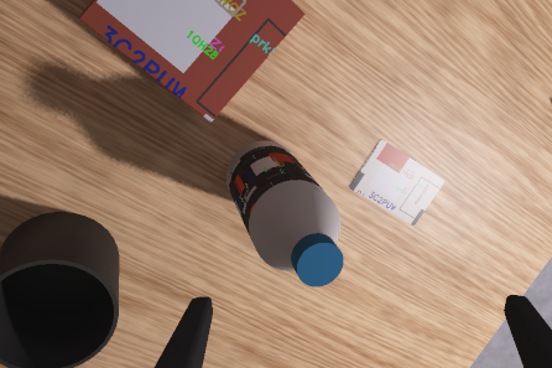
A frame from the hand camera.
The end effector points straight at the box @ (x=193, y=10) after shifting 93 mm to the left and 5 mm up.
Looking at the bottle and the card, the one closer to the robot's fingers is the bottle.
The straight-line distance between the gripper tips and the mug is 398 mm.
